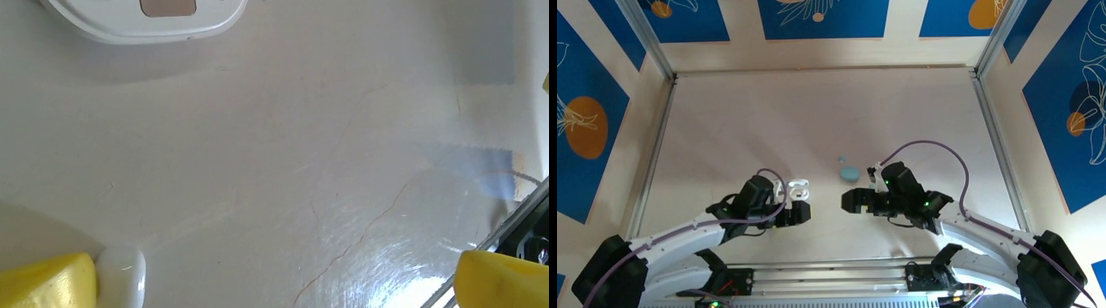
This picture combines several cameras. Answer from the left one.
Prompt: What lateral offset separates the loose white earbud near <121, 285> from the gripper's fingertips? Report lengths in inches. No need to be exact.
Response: About 2 in left.

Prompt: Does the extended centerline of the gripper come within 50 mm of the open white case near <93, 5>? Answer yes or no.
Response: no

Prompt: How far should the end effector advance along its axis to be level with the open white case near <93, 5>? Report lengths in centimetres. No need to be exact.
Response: Around 2 cm forward.

